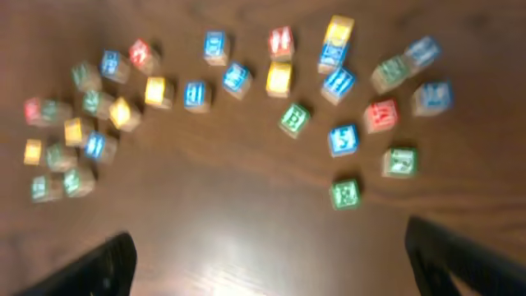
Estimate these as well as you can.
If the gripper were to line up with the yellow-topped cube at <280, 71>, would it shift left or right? Right.
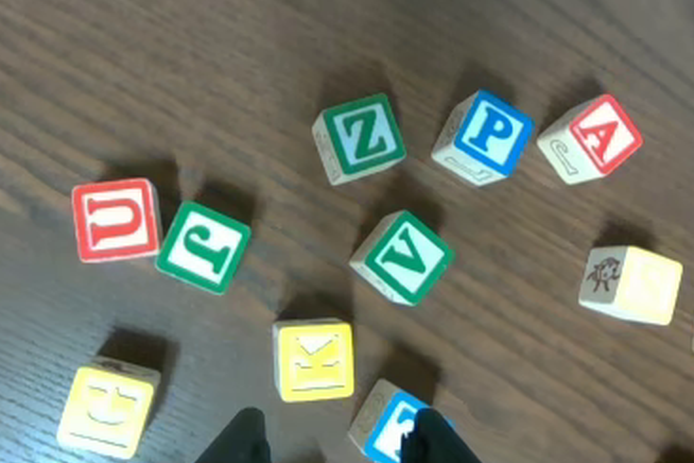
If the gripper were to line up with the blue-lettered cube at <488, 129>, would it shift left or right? Right.
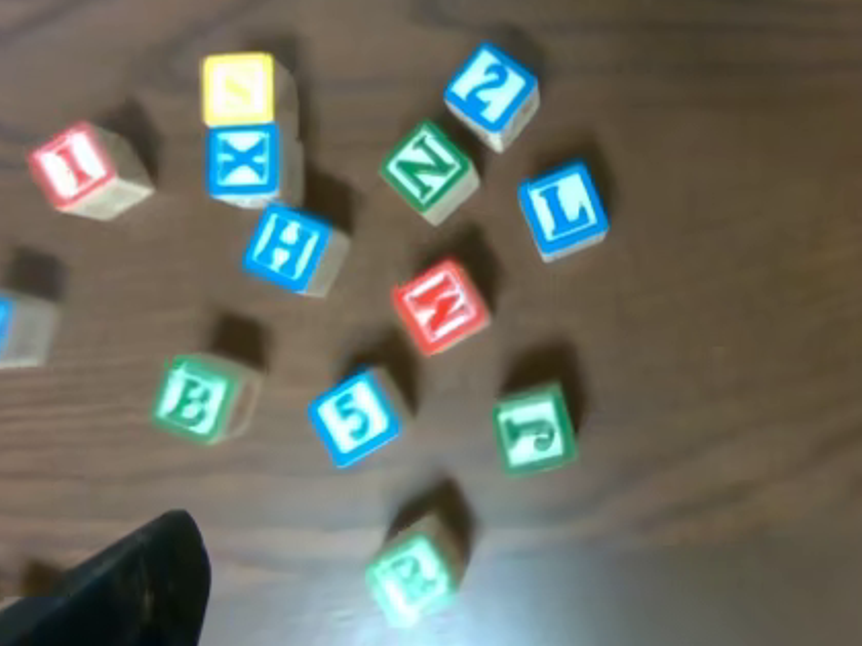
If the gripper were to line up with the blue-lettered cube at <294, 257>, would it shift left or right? Left.
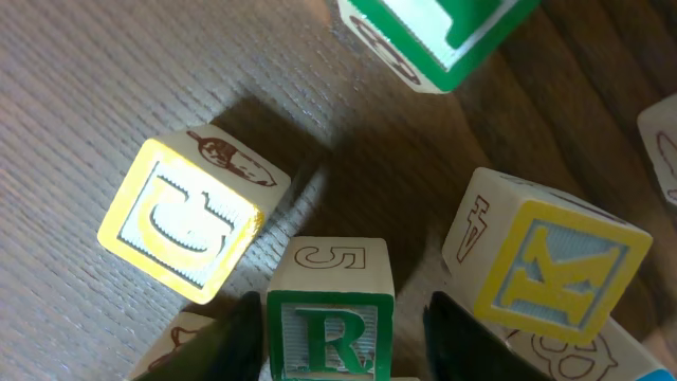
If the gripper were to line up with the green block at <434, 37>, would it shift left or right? Right.
